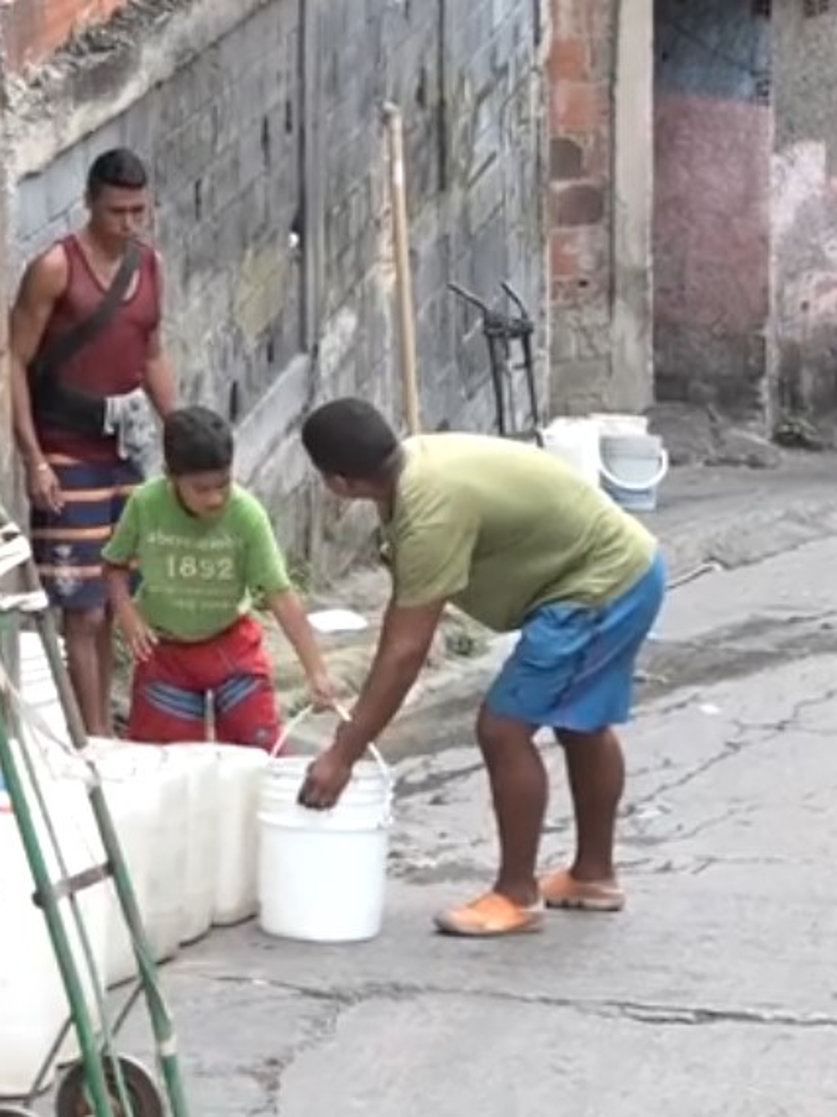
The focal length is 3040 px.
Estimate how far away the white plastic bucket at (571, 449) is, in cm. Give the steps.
Edges: (541, 431), (600, 474)
Real size ≈ 33.5 cm
Size in pixels = √((600 − 541)² + (474 − 431)²) = 73 px
Depth = focal length × real size / size in pixels = 3040 × 33.5 / 73 = 1395.1 cm
